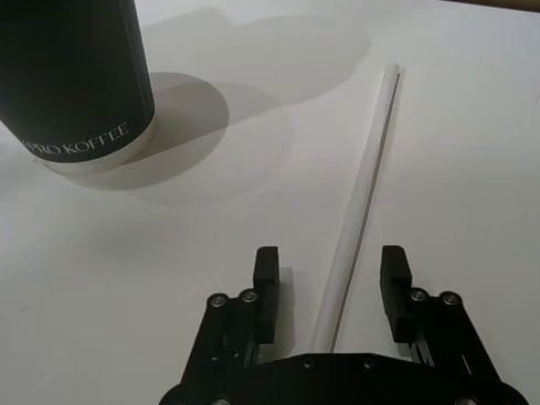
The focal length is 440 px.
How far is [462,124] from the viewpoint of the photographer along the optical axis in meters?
0.239

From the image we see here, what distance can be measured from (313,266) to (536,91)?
0.187m

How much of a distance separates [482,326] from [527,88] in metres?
0.166

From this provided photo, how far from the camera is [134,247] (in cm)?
19.7

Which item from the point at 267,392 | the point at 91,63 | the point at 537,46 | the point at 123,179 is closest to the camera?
the point at 267,392

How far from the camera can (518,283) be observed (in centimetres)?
17.8

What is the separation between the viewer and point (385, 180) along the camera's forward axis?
216mm

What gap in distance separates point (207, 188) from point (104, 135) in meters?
0.053

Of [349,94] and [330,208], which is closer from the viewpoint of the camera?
[330,208]

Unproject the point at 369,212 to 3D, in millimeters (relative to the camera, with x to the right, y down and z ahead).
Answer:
(47, 5, 204)

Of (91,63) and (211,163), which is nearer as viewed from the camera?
(91,63)

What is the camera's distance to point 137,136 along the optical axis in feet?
0.730

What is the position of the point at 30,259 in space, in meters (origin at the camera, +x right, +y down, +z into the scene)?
(-0.104, 0.025, 0.196)

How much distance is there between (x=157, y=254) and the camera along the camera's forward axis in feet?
0.637

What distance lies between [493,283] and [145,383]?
0.476ft

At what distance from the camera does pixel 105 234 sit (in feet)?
0.664

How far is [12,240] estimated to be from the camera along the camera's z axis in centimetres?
20.3

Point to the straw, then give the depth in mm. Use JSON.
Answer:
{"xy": [366, 177], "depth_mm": 215}
